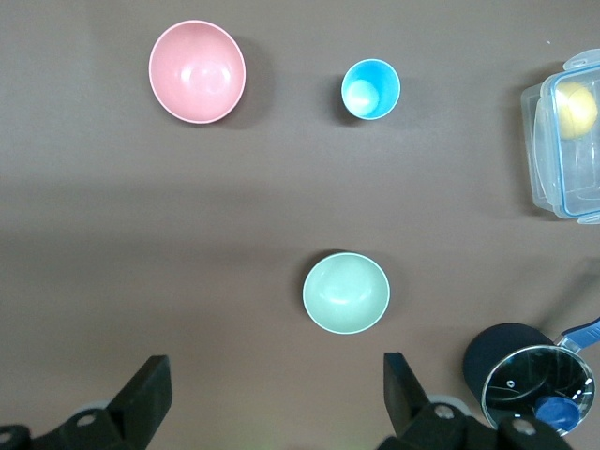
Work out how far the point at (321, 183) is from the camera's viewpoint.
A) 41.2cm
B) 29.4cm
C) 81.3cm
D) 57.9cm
D) 57.9cm
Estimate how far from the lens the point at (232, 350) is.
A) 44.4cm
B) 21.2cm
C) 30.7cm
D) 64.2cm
D) 64.2cm
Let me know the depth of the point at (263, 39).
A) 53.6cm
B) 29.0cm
A) 53.6cm
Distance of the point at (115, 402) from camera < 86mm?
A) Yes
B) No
B) No
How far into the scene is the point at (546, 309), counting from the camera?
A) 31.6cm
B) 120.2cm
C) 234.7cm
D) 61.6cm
D) 61.6cm
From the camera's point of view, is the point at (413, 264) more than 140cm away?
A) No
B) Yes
A) No
